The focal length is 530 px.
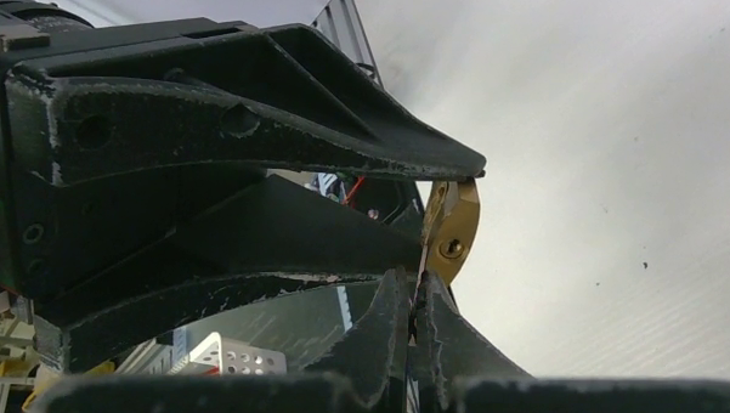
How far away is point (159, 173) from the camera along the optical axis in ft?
0.521

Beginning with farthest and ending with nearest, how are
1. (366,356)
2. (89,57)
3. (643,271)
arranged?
(643,271), (89,57), (366,356)

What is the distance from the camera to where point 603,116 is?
0.374m

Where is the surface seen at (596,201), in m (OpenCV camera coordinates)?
(0.164, -0.004, 0.356)

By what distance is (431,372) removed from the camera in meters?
0.077

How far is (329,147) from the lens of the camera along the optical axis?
0.482 feet

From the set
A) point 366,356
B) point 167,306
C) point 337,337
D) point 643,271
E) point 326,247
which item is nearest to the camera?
point 366,356

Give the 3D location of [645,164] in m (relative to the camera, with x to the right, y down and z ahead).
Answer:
(0.190, -0.029, 0.337)

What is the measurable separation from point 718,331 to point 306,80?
0.871 feet

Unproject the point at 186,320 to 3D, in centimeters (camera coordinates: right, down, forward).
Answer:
(-5.3, 3.4, 16.3)

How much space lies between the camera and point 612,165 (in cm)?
35.6

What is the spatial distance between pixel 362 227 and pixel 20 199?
0.346ft

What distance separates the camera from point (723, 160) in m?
0.298

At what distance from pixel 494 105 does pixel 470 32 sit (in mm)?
101

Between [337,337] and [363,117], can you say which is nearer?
[363,117]

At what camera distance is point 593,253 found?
0.346 metres

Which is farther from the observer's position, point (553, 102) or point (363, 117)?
point (553, 102)

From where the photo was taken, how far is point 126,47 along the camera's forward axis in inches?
5.06

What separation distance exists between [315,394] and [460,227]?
0.133 m

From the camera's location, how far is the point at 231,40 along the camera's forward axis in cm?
15.2

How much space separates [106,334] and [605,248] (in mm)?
303

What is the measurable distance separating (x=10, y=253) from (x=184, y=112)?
0.171 feet

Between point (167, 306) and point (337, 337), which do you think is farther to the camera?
point (337, 337)
